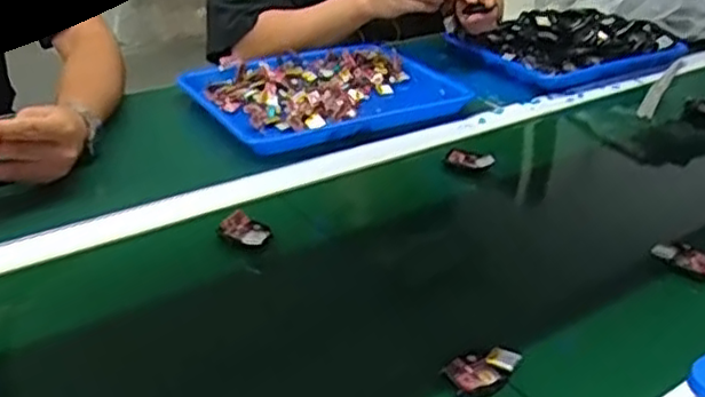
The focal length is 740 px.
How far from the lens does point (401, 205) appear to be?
1.469 meters

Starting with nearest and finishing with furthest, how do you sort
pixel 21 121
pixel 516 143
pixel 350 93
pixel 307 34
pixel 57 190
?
pixel 21 121 < pixel 57 190 < pixel 350 93 < pixel 307 34 < pixel 516 143

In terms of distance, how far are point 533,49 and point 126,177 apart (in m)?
0.661

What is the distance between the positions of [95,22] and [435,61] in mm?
494

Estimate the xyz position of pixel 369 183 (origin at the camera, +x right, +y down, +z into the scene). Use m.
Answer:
(0.032, -0.029, 1.429)

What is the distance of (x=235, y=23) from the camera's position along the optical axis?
113.6 cm

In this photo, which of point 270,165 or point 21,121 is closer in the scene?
point 21,121

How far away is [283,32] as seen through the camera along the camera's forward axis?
1.112 metres

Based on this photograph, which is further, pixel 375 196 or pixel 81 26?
pixel 375 196

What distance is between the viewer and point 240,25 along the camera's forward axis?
113.0 centimetres

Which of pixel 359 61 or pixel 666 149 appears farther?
pixel 666 149

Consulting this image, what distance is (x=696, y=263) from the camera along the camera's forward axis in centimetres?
68.1

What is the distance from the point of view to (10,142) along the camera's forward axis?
678mm

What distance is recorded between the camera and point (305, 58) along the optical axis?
104.7cm

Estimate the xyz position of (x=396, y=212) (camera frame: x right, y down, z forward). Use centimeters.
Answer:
(8.7, 2.7, 147.5)

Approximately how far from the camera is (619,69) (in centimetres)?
110.3

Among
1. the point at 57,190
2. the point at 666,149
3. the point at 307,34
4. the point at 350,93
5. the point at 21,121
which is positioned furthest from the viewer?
the point at 666,149

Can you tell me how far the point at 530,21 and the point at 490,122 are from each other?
1.193ft

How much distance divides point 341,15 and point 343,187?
0.407 m

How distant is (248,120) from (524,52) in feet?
1.619

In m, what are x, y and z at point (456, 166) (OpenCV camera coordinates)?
(0.115, -0.036, 0.829)

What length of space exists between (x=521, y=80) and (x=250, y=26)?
16.16 inches

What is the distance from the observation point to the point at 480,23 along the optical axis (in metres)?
1.079
